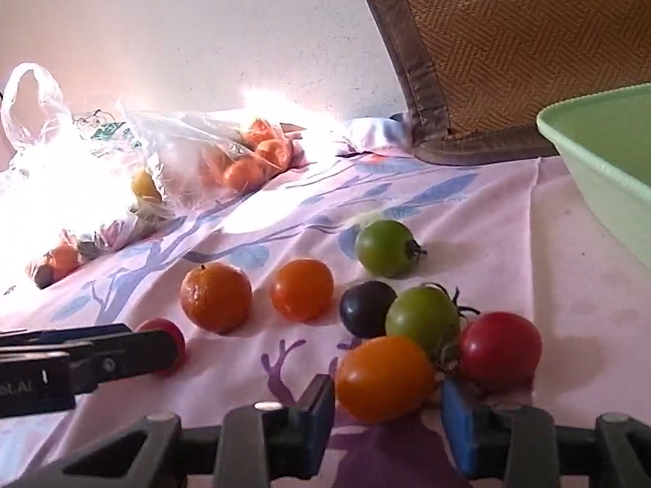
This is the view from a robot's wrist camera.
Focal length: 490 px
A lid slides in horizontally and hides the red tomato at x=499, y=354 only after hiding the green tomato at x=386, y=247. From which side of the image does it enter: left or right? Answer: Left
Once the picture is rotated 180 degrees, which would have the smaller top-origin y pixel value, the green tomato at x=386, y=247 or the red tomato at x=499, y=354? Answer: The red tomato
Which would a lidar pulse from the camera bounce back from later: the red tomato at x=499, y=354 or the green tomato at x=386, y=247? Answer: The green tomato
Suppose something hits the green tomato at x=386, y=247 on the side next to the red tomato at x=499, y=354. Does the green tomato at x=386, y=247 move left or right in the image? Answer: Left
